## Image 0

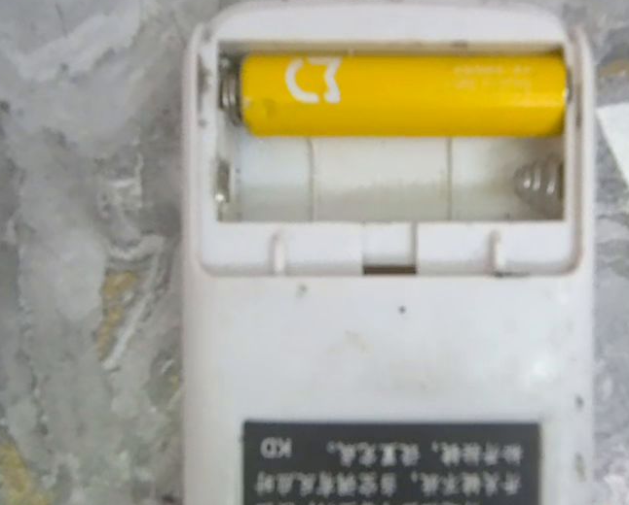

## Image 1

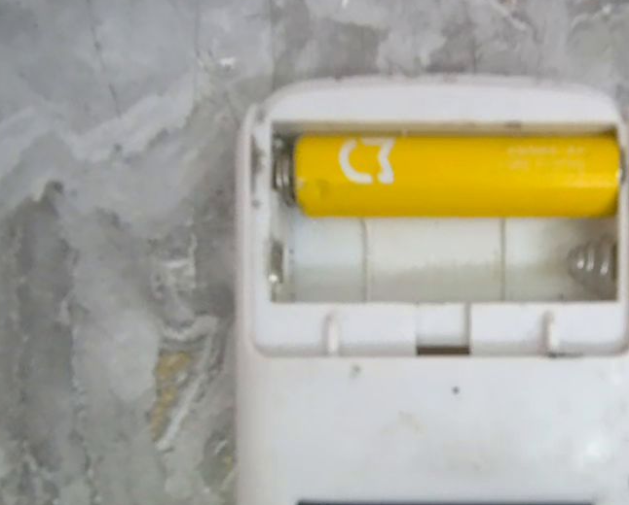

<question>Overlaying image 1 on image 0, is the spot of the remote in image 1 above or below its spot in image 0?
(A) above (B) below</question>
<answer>B</answer>
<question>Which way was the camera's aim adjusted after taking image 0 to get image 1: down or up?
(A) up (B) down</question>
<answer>A</answer>
